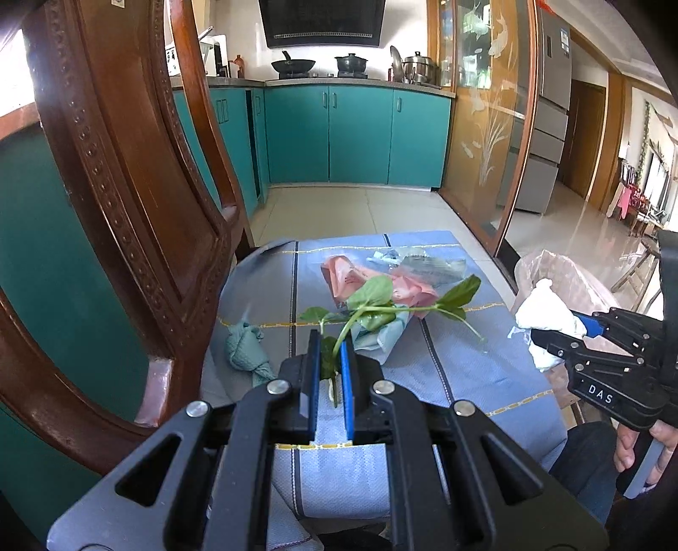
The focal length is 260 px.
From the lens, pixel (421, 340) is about 29.2 cm away.
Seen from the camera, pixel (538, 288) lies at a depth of 16.0 cm.
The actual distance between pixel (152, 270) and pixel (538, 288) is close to 30.3 cm.
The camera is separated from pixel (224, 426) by 6.0 cm.
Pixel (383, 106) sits 140.6 cm from the camera.
